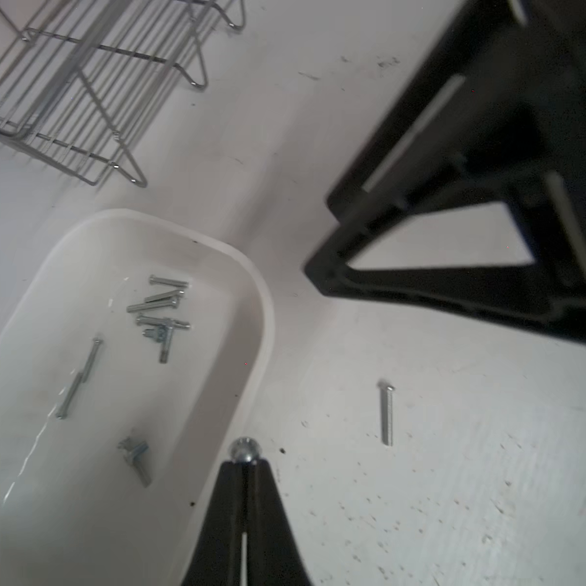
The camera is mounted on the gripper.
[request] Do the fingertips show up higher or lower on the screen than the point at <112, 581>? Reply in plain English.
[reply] The fingertips are higher in the image.
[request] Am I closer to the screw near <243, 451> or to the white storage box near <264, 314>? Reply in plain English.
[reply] The screw is the closer one.
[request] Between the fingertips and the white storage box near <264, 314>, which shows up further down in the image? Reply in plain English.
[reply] In the image, the fingertips appear further down.
